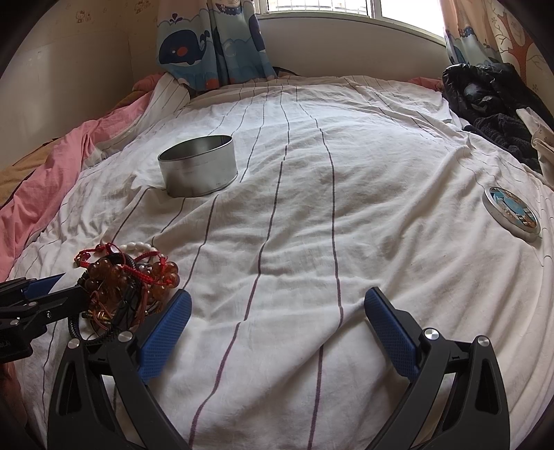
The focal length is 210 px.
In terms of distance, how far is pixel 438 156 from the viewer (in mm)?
239

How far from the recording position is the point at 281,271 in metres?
0.146

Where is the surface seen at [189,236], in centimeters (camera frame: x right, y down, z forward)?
(-7.7, 0.3, 17.5)

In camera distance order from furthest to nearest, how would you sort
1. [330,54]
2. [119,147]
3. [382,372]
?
[330,54] > [119,147] > [382,372]

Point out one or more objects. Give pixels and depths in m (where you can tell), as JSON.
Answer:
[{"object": "tin", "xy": [199, 166], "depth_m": 0.211}, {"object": "bracelets", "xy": [128, 277]}, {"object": "lid", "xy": [512, 213]}]

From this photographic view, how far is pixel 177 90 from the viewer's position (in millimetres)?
660

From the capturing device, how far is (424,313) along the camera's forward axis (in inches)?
3.74

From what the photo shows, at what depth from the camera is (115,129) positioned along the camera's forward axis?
1.463 feet

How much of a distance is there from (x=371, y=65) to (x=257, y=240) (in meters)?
1.150

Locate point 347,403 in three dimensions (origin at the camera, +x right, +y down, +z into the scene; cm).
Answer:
(3.1, 7.6, 6.9)

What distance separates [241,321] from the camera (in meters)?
0.114

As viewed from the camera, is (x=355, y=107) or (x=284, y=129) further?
(x=355, y=107)

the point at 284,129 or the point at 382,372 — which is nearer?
the point at 382,372

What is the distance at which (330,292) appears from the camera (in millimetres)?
124

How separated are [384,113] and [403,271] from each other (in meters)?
0.557

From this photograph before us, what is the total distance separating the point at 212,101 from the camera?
2.270 feet

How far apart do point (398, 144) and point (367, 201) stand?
0.157m

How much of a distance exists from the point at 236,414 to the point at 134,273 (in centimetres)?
10.0
